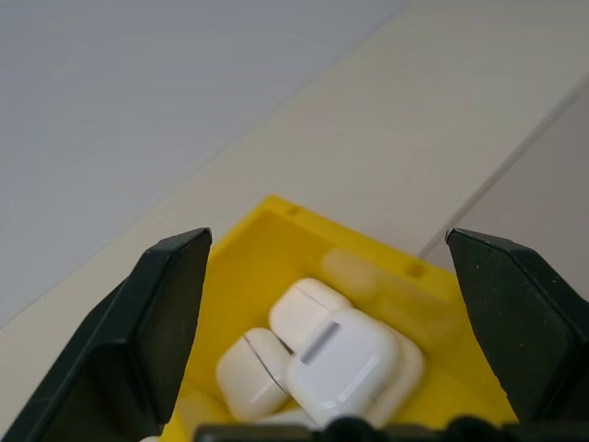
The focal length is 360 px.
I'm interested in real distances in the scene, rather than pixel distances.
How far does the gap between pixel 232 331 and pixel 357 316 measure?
0.071 metres

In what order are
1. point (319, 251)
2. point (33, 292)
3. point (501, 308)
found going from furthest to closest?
point (33, 292) > point (319, 251) > point (501, 308)

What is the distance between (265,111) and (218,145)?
81 mm

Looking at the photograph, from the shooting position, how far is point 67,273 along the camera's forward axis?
1.402 ft

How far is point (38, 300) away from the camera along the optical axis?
44.2 centimetres

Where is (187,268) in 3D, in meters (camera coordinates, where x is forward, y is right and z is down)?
(0.081, -0.024, 0.010)

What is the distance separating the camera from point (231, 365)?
0.202m

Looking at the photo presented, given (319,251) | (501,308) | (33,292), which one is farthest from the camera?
(33,292)

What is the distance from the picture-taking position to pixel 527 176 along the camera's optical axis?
240 mm

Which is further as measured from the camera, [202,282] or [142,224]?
[142,224]

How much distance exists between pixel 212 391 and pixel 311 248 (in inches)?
3.67

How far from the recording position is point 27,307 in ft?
1.432

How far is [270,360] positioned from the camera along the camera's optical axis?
0.196 metres

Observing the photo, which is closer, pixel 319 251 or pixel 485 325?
pixel 485 325

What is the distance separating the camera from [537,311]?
0.066 metres

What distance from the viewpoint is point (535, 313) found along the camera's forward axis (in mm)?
67

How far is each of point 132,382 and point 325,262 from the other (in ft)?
0.446

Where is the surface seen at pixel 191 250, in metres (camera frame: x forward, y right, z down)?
(0.084, -0.024, 0.006)

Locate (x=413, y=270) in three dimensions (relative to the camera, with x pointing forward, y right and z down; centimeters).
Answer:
(13.9, 4.5, 1.8)

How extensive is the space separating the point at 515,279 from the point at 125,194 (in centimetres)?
44.2

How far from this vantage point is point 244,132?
489 millimetres

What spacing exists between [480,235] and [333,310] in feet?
0.388

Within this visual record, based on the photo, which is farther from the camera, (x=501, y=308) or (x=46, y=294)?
(x=46, y=294)
